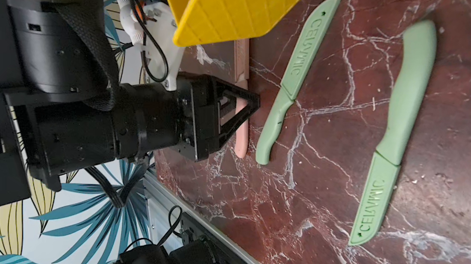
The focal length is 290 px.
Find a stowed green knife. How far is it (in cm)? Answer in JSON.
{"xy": [420, 36], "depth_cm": 17.5}
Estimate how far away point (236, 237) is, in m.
0.42
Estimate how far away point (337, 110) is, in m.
0.24
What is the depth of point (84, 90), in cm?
18.4
